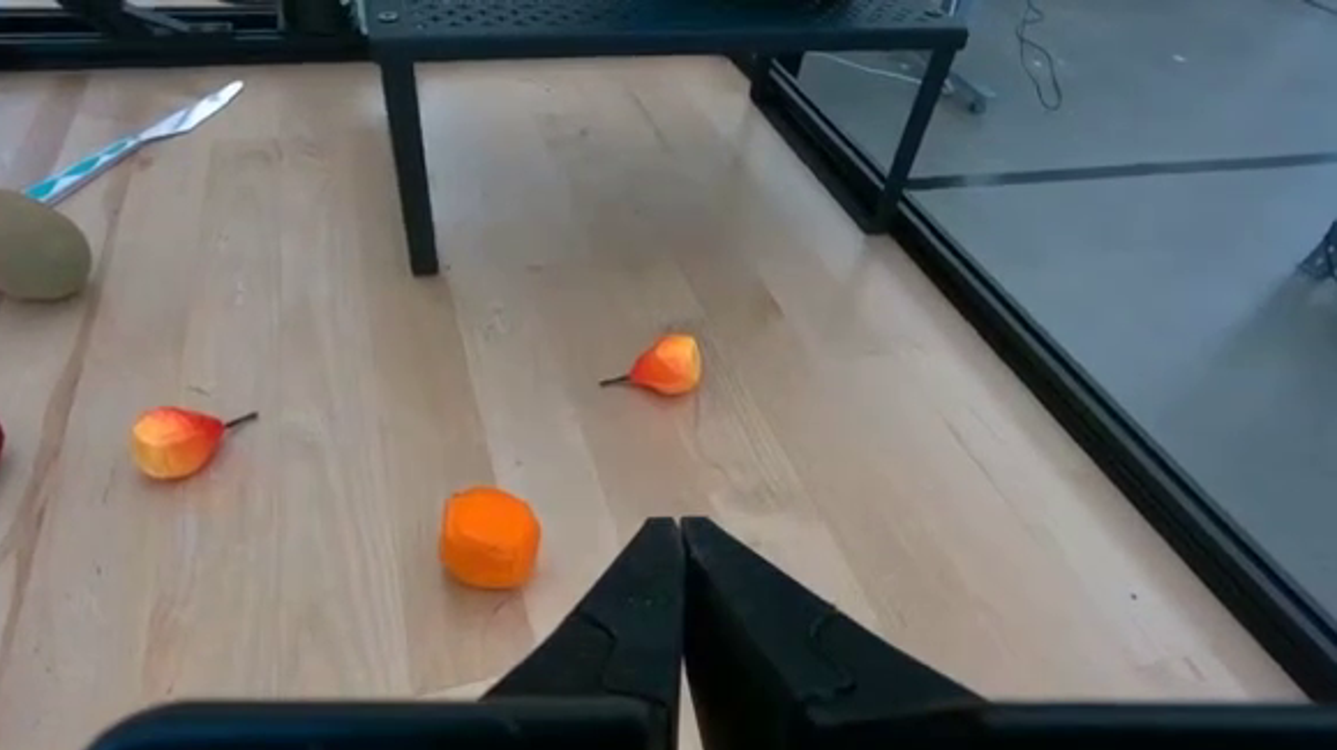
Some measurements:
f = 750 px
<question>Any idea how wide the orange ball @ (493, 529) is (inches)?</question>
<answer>About 1.5 inches.</answer>
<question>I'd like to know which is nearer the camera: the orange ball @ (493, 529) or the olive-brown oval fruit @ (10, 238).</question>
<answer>The orange ball.</answer>
